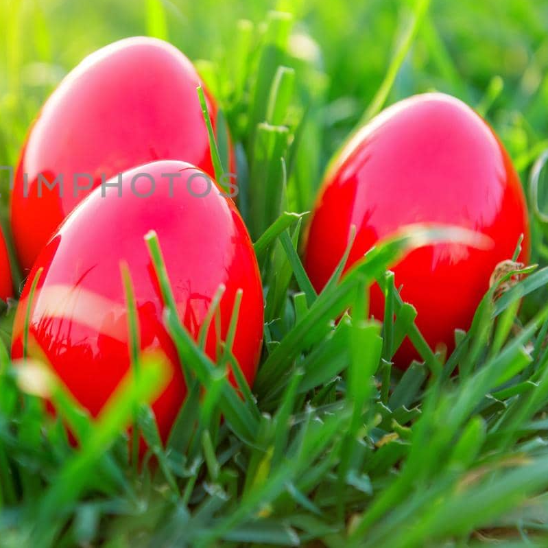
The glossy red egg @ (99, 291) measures 44 mm across.
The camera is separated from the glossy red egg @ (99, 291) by 231 mm.
